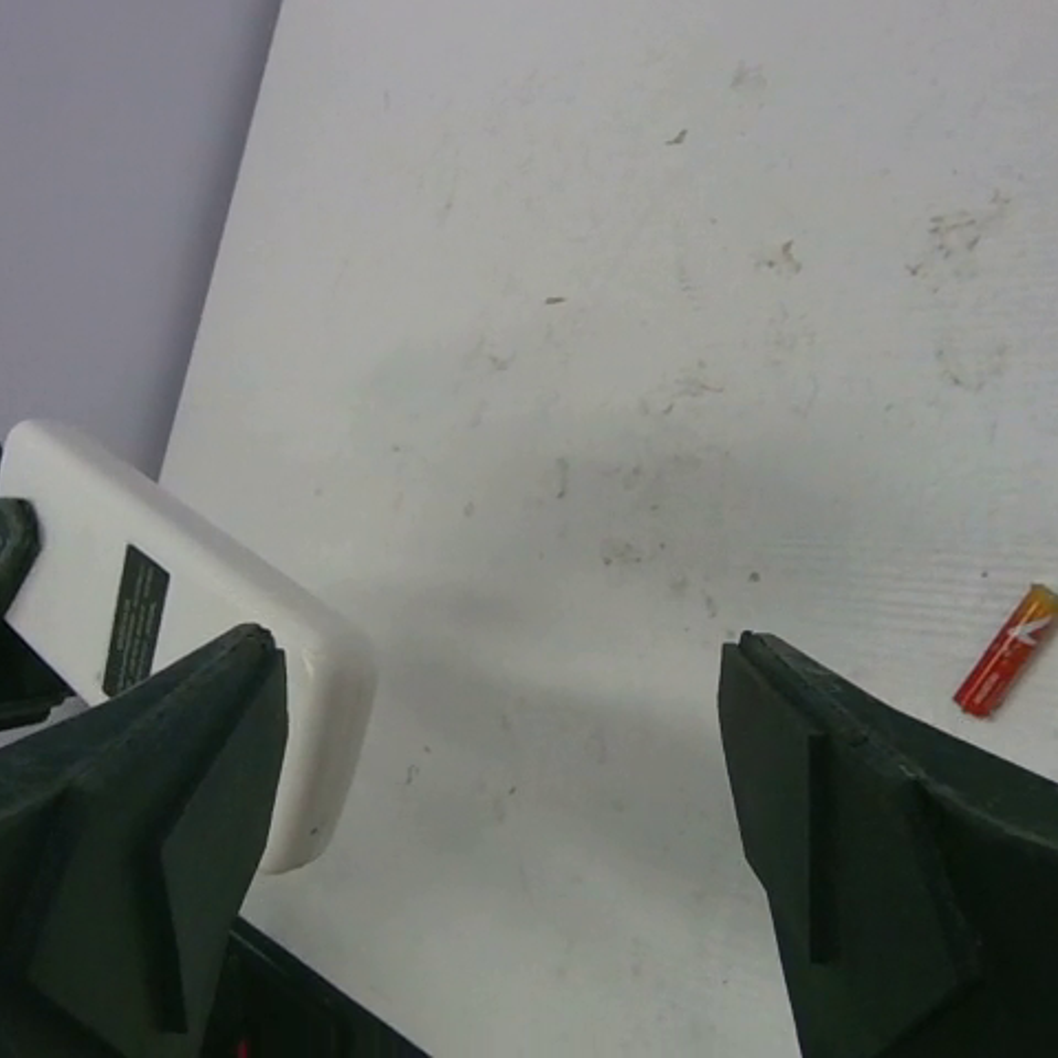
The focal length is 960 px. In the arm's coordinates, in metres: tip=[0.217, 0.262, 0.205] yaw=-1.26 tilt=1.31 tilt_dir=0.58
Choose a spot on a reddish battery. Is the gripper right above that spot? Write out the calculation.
Reddish battery: pixel (1039, 616)
Going straight down, the gripper lands at: (983, 741)
Gap right in the image: about 0.023 m
Gap up in the image: about 0.033 m
Image right, in the arm's axes = (cos(yaw), sin(yaw)) = (cos(-1.26), sin(-1.26)) = (0.306, -0.952)
Image up, in the arm's axes = (-sin(yaw), cos(yaw)) = (0.952, 0.306)
Move = gap right * image right + gap up * image up = 0.023 * (0.306, -0.952) + 0.033 * (0.952, 0.306) = (0.038, -0.012) m
Target = tip + move = (0.217, 0.262) + (0.038, -0.012) = (0.255, 0.250) m
Length of the move = sqrt(0.038^2 + (-0.012)^2) = 0.040 m
Lined up (within 0.02 m)? 0.040 >= 0.02, so no
